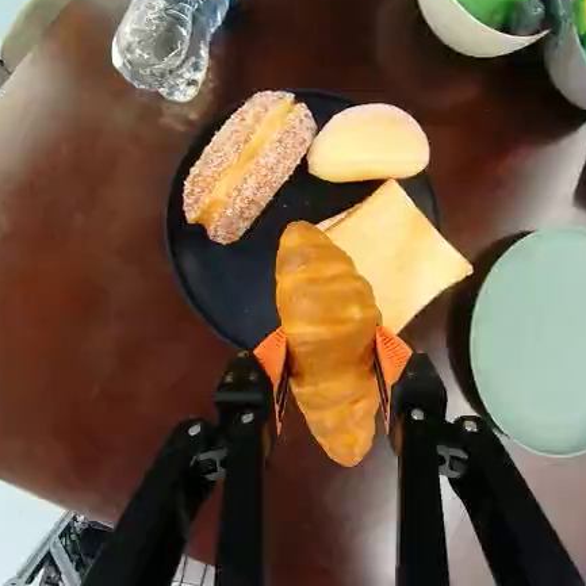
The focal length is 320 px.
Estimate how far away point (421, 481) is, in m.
0.100
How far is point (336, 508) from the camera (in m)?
0.309
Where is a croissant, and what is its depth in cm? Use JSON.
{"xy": [328, 329], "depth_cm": 16.4}
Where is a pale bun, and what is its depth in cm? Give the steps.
Pixel: (370, 145)
Edge pixels: (312, 144), (427, 139)
Span in pixels = √((427 - 312)² + (144 - 139)²) = 115 px
Physical span ≈ 10.3 cm
Distance = focal length · physical span / span in pixels = 320 · 10.3 / 115 = 28.7 cm
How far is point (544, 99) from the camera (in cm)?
37.9
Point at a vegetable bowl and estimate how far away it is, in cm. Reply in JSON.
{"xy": [582, 77], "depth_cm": 33.1}
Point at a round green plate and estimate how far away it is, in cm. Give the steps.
Pixel: (560, 340)
Edge pixels: (561, 229), (561, 455)
Span in pixels = 455 - 229 = 226 px
Physical span ≈ 25.3 cm
Distance = focal length · physical span / span in pixels = 320 · 25.3 / 226 = 35.8 cm
